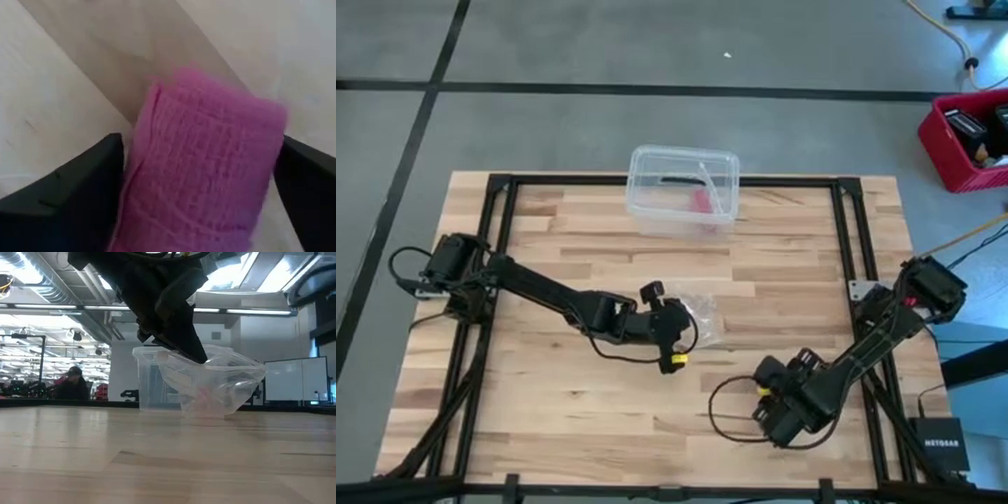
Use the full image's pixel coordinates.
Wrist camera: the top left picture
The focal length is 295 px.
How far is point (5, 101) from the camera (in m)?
0.110
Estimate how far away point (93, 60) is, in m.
0.112
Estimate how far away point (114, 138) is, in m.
0.096
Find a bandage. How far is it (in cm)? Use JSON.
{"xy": [197, 173], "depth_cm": 8.3}
